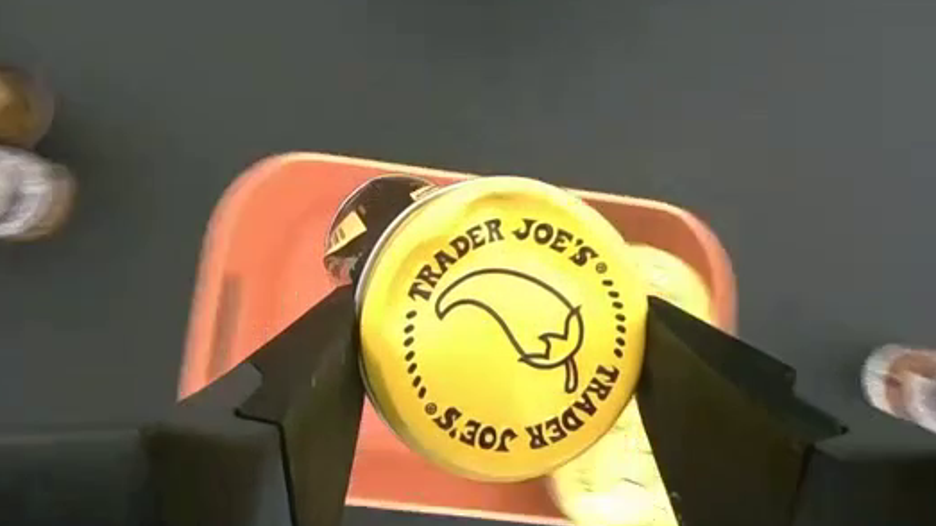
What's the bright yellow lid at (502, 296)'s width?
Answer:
It's about 4.5 cm across.
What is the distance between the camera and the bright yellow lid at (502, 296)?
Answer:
It's about 9.1 cm away.
